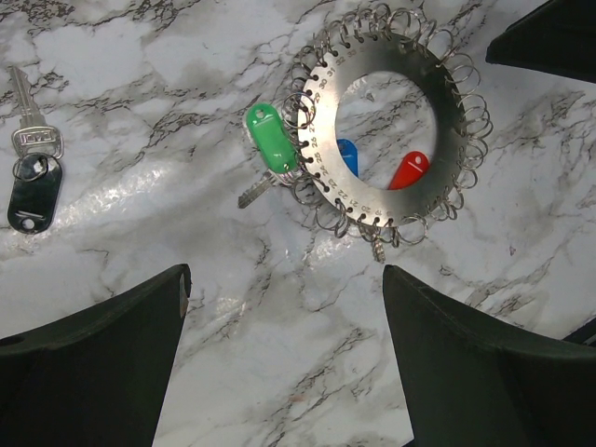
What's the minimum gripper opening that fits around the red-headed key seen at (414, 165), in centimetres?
My estimate is 1.8 cm.

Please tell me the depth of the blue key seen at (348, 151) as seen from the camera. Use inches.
Roughly 10.2 in from the viewpoint.

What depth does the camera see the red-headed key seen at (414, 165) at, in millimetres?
Looks like 278 mm.

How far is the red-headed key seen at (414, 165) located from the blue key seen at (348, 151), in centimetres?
It's about 5.7 cm.

